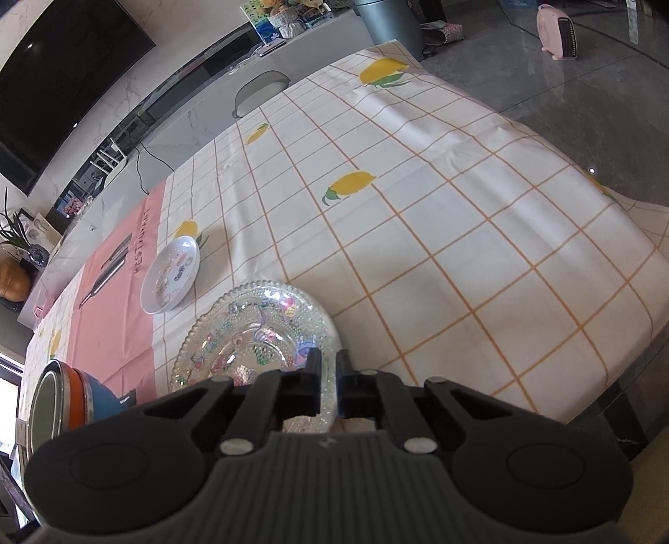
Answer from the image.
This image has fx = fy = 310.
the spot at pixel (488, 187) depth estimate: 198 millimeters
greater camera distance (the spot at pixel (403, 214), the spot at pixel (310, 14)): The spot at pixel (310, 14)
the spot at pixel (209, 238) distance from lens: 320 millimeters
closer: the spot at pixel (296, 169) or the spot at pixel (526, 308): The spot at pixel (526, 308)
